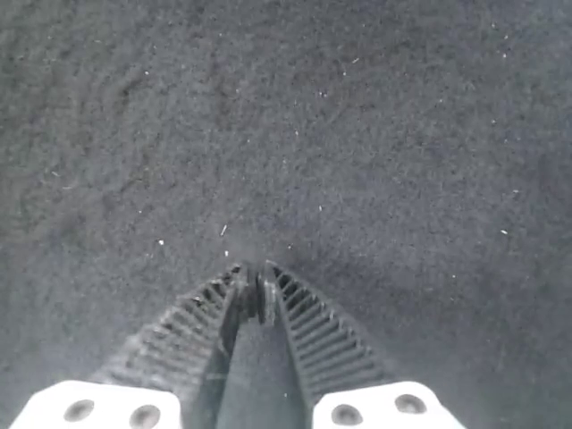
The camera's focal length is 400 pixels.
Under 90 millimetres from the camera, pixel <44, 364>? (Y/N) N.
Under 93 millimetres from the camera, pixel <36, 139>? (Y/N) N.
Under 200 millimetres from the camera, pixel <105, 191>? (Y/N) Y.
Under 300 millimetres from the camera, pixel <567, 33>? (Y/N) Y.
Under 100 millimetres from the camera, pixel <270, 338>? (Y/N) N.
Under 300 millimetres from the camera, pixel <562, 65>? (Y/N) Y.
